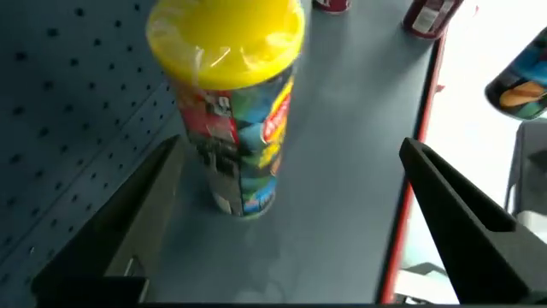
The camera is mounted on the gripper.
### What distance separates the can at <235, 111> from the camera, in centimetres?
13.7 cm.

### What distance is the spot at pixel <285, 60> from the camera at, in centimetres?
12.2 cm.

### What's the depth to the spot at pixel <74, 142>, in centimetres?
23.6 cm.

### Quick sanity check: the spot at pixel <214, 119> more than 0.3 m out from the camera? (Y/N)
N.

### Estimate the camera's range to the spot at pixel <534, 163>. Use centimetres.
48.4 cm.

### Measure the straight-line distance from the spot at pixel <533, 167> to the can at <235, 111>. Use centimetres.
57.7 cm.

